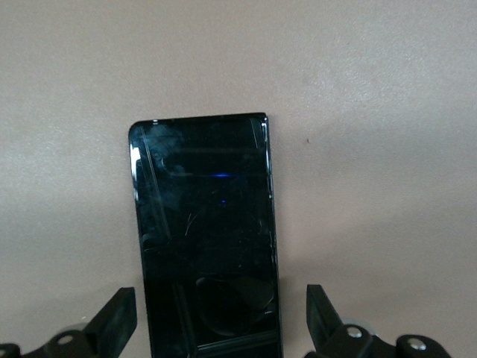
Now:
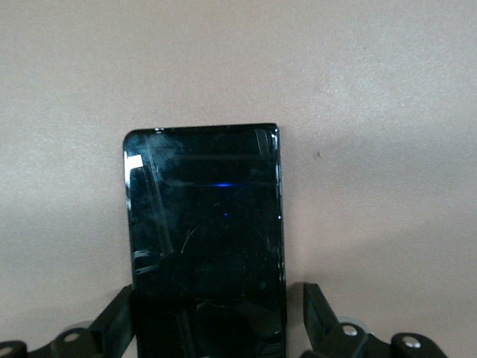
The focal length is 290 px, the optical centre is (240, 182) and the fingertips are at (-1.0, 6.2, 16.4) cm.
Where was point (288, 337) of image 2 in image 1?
[281, 316]
